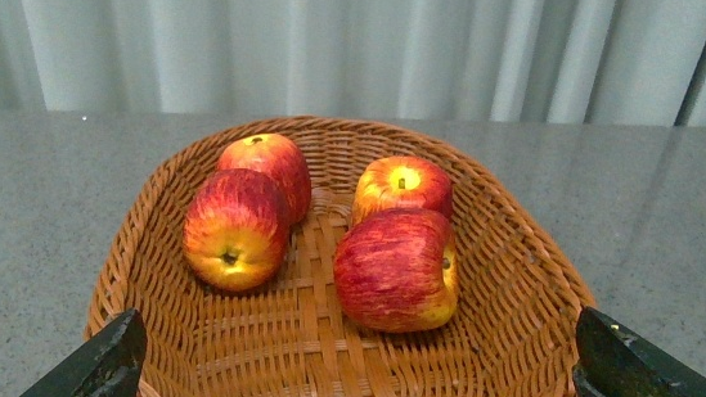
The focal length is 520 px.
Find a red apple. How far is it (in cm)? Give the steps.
Pixel: (270, 153)
Edges: (236, 141), (310, 195)
Size in the image = sqrt((310 - 236)**2 + (195 - 141)**2) = 92 px
Actual size ~ 6.6 cm
Distance = focal length * actual size / size in the image = 520 * 6.6 / 92 = 37.3 cm
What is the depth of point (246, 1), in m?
0.620
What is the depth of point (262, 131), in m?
0.429
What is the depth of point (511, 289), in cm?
28.1
